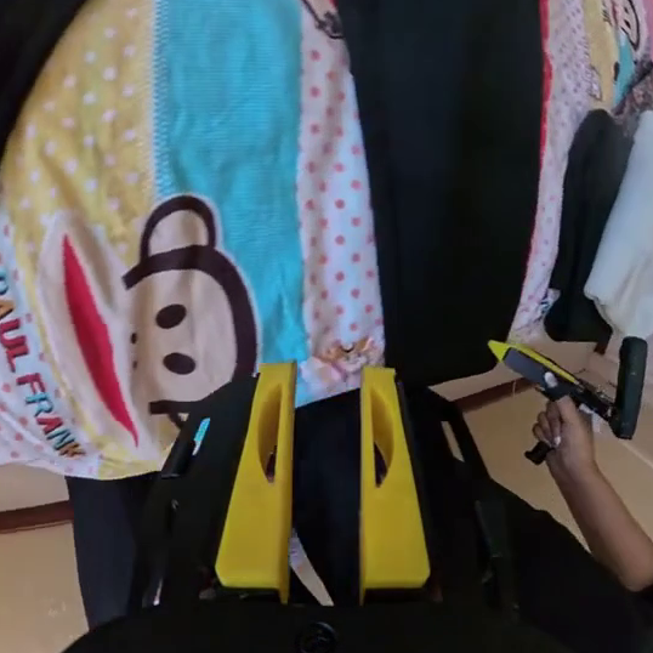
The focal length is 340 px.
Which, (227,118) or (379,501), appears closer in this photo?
(379,501)

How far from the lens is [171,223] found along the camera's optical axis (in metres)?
0.212

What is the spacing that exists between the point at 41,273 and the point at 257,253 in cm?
15.0

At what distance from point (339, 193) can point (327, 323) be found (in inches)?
4.10

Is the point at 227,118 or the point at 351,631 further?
the point at 227,118

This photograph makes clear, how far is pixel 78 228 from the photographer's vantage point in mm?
180

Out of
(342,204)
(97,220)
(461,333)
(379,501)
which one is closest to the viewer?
(379,501)

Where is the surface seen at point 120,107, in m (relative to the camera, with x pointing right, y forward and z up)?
(-0.127, 0.170, 0.141)

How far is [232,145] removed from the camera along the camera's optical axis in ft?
0.701

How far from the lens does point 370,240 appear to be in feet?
0.917

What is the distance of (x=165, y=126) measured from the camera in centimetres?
18.9

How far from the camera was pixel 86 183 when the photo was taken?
176 millimetres

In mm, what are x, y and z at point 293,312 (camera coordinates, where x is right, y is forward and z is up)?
(-26, 265, 11)

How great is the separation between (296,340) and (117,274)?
14.1 centimetres

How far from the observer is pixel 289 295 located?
10.31 inches

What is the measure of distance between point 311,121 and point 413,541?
10.28 inches

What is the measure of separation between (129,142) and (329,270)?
0.172 meters

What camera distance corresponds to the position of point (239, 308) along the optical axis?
9.79 inches

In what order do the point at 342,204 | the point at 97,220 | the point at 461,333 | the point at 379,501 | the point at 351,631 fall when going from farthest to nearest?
the point at 461,333, the point at 342,204, the point at 97,220, the point at 379,501, the point at 351,631

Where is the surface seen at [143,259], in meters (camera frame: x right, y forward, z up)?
(-0.120, 0.209, 0.047)

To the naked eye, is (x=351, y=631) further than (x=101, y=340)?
No

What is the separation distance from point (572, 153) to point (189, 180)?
479 millimetres

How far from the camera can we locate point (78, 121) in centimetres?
16.0
